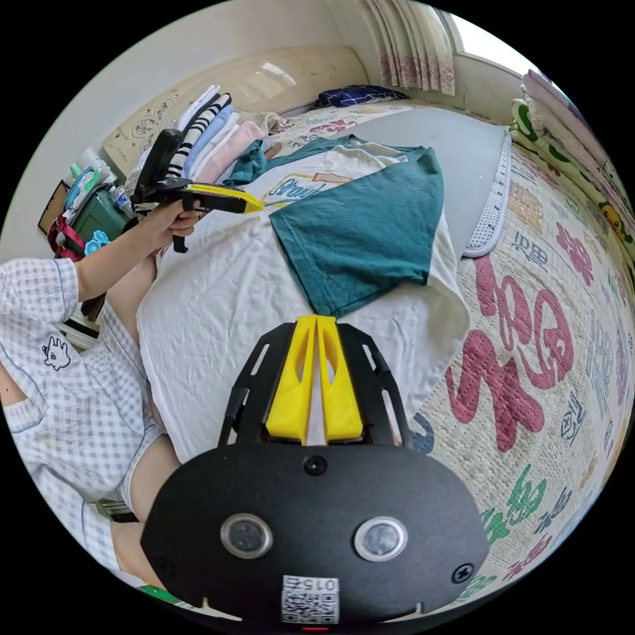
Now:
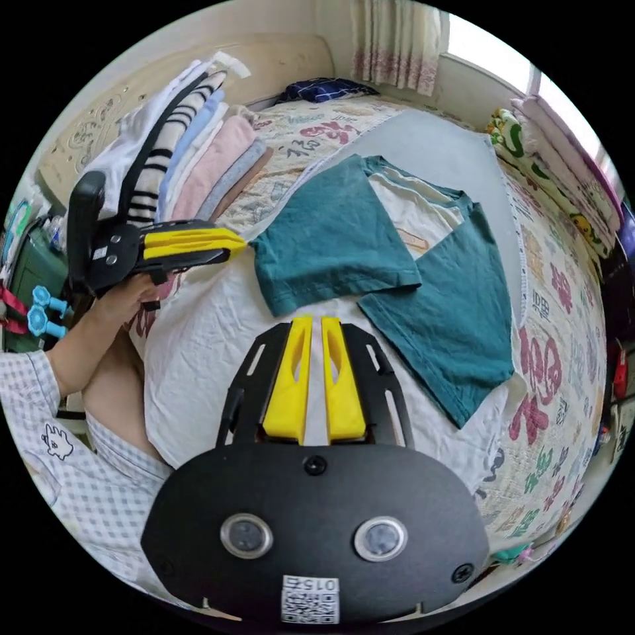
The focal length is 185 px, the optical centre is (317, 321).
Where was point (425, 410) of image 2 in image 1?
[286, 291]
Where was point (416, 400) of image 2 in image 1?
[280, 280]
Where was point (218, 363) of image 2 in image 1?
[188, 261]
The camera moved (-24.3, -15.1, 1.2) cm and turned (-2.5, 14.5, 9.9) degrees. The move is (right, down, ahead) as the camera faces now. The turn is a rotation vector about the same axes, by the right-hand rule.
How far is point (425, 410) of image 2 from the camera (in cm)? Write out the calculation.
In image 1: (286, 291)
Lens distortion: too large to triangulate
Depth ≈ 20.1 cm
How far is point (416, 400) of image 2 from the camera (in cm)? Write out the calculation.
In image 1: (280, 280)
Lens distortion: too large to triangulate
Depth ≈ 20.6 cm
